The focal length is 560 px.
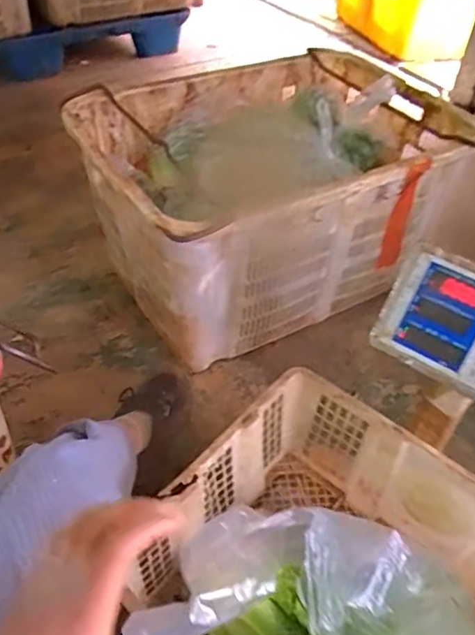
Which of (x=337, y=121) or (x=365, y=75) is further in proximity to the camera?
(x=365, y=75)

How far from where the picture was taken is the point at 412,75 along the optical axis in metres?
2.143

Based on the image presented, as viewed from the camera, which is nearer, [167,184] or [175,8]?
[167,184]

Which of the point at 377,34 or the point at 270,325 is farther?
the point at 377,34

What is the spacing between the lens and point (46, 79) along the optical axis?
1.920 meters

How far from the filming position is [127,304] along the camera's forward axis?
1.187 m

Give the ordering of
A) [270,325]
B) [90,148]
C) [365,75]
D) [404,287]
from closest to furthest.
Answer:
[404,287], [90,148], [270,325], [365,75]

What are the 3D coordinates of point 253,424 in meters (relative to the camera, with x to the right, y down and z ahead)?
(0.019, 0.129, 0.668)

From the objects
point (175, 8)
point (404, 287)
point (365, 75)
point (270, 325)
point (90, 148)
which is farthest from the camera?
point (175, 8)

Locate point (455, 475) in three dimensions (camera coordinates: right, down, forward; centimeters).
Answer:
(25.1, 18.2, 63.6)

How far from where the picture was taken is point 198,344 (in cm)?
98.3

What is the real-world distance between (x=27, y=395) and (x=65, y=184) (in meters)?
0.570

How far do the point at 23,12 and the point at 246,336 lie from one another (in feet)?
4.416

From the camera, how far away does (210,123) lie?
44.72 inches

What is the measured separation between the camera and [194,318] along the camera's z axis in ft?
3.063

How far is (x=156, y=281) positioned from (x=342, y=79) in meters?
0.691

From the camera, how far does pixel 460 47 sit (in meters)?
2.056

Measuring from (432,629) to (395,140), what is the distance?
0.960 metres

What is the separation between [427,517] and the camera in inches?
27.40

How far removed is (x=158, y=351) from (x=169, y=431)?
7.97 inches

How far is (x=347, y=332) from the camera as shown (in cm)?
110.4

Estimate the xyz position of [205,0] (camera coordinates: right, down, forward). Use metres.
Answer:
(-0.117, -1.160, 2.061)

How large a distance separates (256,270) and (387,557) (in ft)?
1.609
